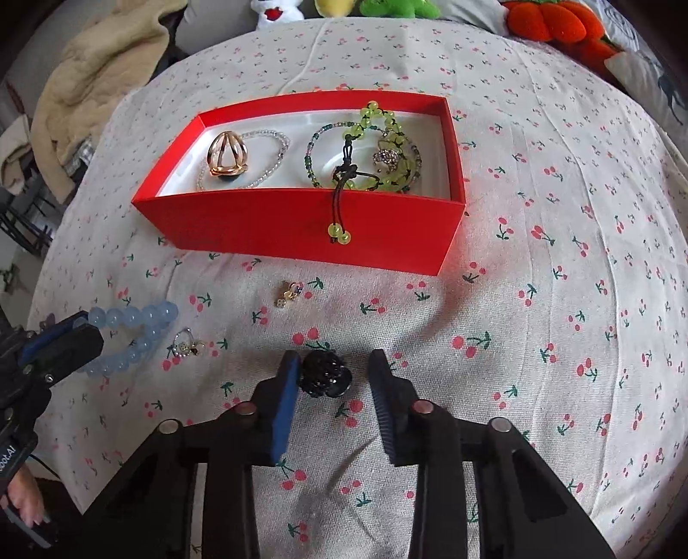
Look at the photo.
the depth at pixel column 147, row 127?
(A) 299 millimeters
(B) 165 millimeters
A
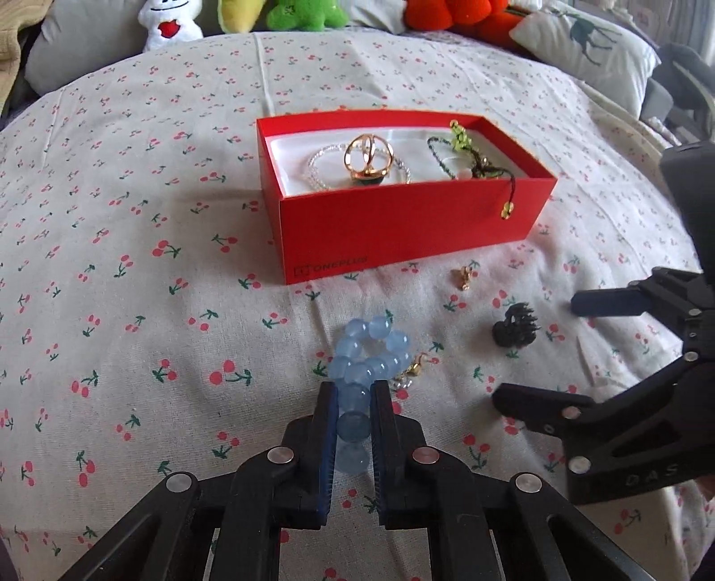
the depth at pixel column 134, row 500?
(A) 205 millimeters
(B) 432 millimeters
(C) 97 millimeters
C
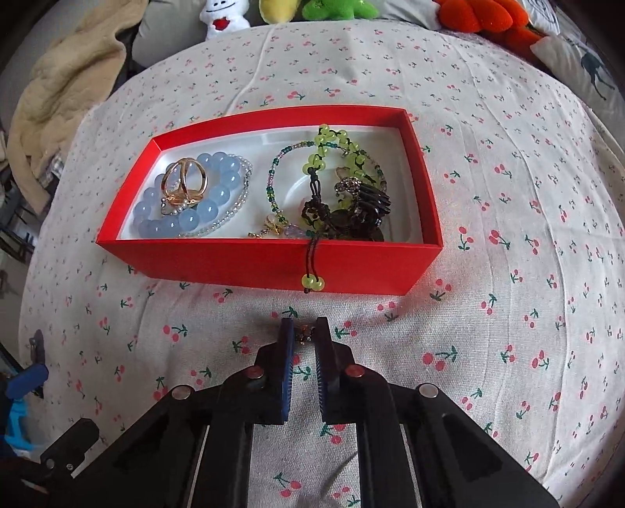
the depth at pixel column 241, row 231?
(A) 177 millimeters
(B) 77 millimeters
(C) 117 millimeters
C
